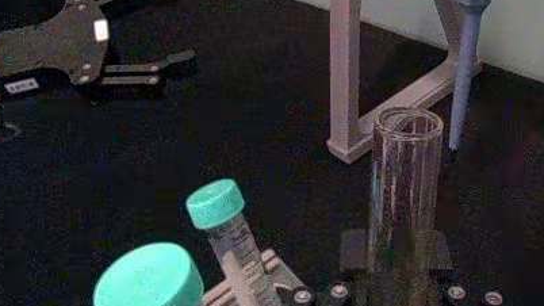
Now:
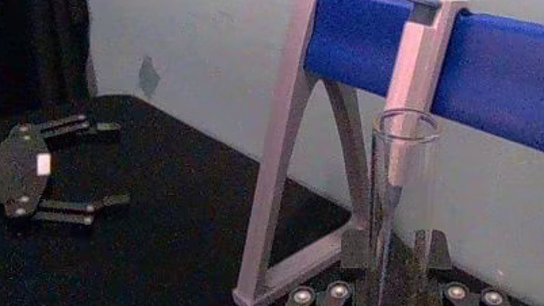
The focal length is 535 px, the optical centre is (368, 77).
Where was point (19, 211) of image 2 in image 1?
[83, 79]
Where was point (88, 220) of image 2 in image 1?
[154, 79]
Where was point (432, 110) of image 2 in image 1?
out of view
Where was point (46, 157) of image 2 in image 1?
[103, 23]
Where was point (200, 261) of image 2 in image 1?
[292, 117]
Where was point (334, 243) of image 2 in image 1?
[430, 83]
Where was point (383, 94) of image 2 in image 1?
out of view
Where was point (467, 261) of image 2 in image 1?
out of view
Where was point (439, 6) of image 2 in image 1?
out of view
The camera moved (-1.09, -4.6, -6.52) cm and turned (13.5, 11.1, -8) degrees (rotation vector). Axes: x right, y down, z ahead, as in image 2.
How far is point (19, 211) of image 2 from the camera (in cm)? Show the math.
In image 1: (83, 79)
Lens distortion: small
Corrected for the turn = (83, 79) rotated by (-13.5, -11.1, 8) degrees = (-82, 162)
Shift in x = -82 − 19 = -101 px
Pixels from centre = -82 − 368 = -450 px
Depth = (focal length × move right − pixels from centre × move ahead) ÷ shift = (535 × (-1.09) − (-450) × (-6.52)) ÷ (-101) = (-583.15 − 2934) ÷ (-101) = -3517.15 ÷ (-101) = 34.8 cm
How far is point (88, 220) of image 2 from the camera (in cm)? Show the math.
In image 1: (154, 79)
Lens distortion: small
Corrected for the turn = (154, 79) rotated by (-13.5, -11.1, 8) degrees = (7, 172)
Shift in x = 7 − 88 = -81 px
Pixels from centre = 7 − 368 = -361 px
Depth = (focal length × move right − pixels from centre × move ahead) ÷ shift = (535 × (-1.09) − (-361) × (-6.52)) ÷ (-81) = (-583.15 − 2353.72) ÷ (-81) = -2936.87 ÷ (-81) = 36.3 cm
